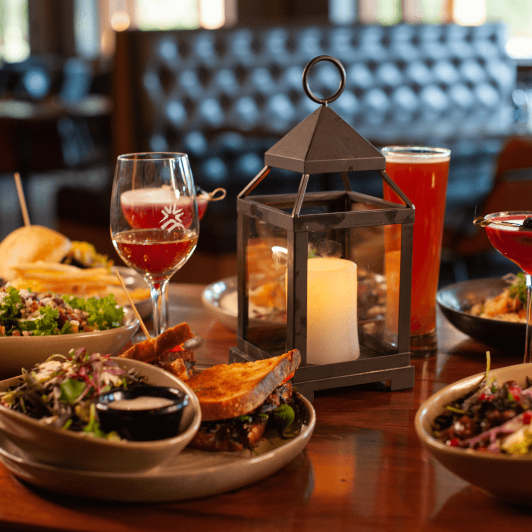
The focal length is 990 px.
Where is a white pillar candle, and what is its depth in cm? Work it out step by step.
Location: (332, 312)
Opposite edges: (331, 257), (332, 363)
Size in the image = sqrt((332 - 331)^2 + (363 - 257)^2) = 106 px
True size: about 9.7 cm
Depth = focal length * true size / size in the image = 990 * 9.7 / 106 = 90.6 cm
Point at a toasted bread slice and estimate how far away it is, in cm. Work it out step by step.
Location: (240, 385)
Opposite edges: (199, 401), (300, 360)
Size in the image = sqrt((300 - 199)^2 + (401 - 360)^2) = 109 px
True size: about 8.9 cm
Depth = focal length * true size / size in the image = 990 * 8.9 / 109 = 80.8 cm
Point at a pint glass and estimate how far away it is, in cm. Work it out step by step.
Location: (426, 232)
Opposite edges: (417, 147), (420, 350)
Size in the image = sqrt((420 - 417)^2 + (350 - 147)^2) = 203 px
True size: about 20.8 cm
Depth = focal length * true size / size in the image = 990 * 20.8 / 203 = 101.4 cm
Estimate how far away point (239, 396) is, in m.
0.78
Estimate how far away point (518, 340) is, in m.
1.00
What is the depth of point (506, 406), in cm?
75.4
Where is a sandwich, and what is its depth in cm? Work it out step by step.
Location: (244, 401)
Opposite edges: (188, 444), (300, 359)
Size in the image = sqrt((300 - 188)^2 + (444 - 359)^2) = 141 px
True size: about 11.3 cm
Depth = focal length * true size / size in the image = 990 * 11.3 / 141 = 79.3 cm
